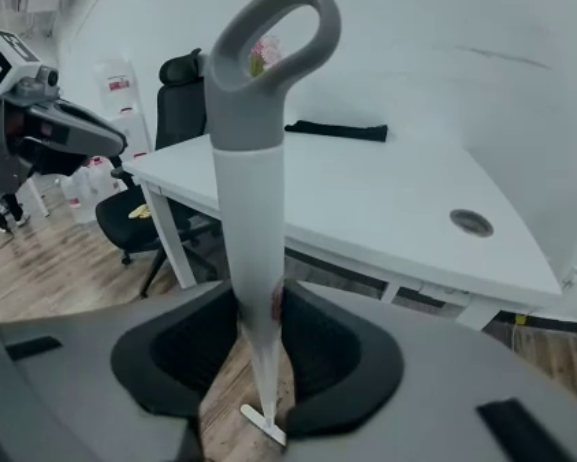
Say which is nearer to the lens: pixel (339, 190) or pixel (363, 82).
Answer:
pixel (339, 190)
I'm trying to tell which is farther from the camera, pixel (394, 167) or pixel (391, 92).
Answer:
pixel (391, 92)
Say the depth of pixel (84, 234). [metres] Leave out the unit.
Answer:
1.253
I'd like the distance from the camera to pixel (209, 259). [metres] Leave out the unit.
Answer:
1.164
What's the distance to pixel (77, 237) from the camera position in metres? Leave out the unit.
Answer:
1.217
